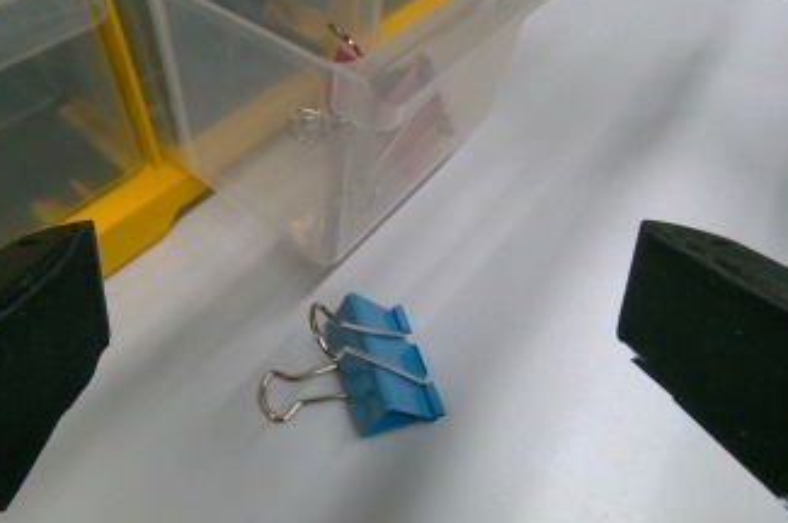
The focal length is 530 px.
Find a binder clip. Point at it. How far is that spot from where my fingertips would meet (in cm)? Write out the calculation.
Where the fingertips would meet: at (374, 246), depth ≈ 11.2 cm
Binder clip: at (389, 393), depth ≈ 15.6 cm
Forward = object depth - fingertip depth = 15.6 - 11.2 = 4.4 cm
Right of the fingertips ≈ 0.8 cm
Down from the fingertips ≈ 4.4 cm
Distance = √(forward² + right² + down²) = √(4.4² + 0.8² + 4.4²) = 6.3 cm
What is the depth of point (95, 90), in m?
0.172
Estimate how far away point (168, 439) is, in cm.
16.5
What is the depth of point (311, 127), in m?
0.138
